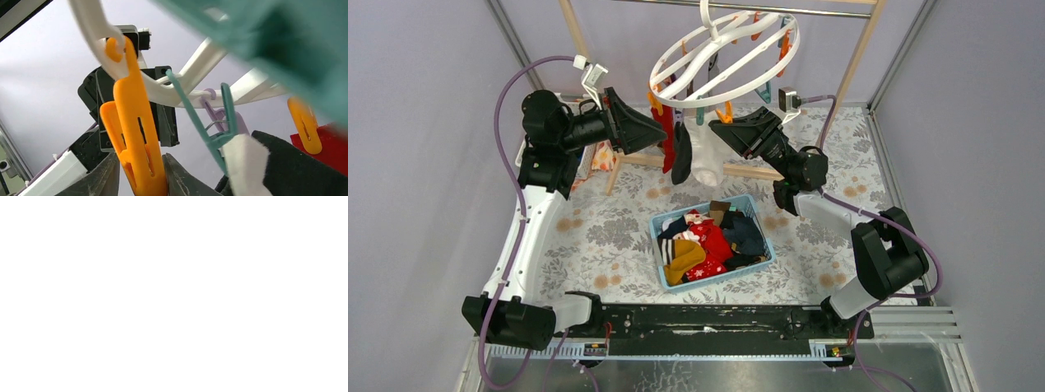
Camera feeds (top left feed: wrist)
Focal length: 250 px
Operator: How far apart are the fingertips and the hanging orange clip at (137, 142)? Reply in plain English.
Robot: Approximately 3.0 cm.
